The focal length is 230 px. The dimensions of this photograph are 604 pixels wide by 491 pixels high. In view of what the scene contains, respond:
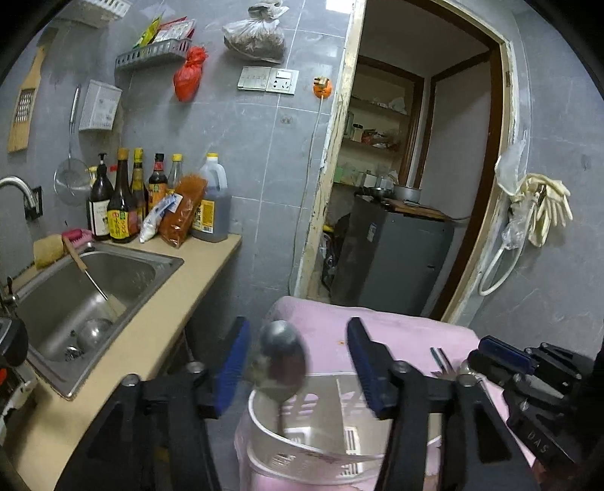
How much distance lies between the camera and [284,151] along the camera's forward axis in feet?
2.020

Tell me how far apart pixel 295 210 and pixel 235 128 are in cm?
31.6

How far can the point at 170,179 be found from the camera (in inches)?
24.06

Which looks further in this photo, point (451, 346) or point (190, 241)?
point (190, 241)

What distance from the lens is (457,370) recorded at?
33.1cm

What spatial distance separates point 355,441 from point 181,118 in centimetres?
85.9

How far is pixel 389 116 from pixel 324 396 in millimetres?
2185

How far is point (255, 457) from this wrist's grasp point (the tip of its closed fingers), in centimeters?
15.3

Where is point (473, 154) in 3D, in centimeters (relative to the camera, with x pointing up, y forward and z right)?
(61.6, 92.9, 99.3)

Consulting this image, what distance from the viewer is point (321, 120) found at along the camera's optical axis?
57.6 cm

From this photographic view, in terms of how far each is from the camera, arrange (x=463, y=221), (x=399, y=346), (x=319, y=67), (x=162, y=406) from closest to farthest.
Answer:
(x=162, y=406), (x=399, y=346), (x=319, y=67), (x=463, y=221)

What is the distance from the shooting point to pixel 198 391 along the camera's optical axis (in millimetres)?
68

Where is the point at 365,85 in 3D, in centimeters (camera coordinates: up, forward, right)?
(154.9, 153.2, 58.0)

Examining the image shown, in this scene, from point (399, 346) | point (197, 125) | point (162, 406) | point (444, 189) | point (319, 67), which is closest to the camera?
point (162, 406)

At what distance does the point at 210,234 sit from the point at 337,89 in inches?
22.19

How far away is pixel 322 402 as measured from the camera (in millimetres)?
171

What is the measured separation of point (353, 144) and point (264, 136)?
1466 millimetres

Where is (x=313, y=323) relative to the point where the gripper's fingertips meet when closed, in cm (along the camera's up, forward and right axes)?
(-6.8, 25.5, 2.5)

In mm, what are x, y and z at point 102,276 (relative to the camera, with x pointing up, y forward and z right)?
(-35, 455, -521)

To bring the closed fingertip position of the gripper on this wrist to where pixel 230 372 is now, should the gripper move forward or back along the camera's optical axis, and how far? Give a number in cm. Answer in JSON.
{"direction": "back", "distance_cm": 4.7}

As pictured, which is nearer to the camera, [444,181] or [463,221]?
[463,221]

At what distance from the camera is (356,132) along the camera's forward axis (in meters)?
1.683

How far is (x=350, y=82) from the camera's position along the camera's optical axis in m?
0.530

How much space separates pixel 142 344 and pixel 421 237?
48.14 inches

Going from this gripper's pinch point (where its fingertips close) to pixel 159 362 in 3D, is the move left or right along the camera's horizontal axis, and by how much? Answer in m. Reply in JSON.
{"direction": "left", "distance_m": 0.192}

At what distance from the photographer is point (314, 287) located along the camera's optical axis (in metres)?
1.794

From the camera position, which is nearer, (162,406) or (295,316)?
(162,406)
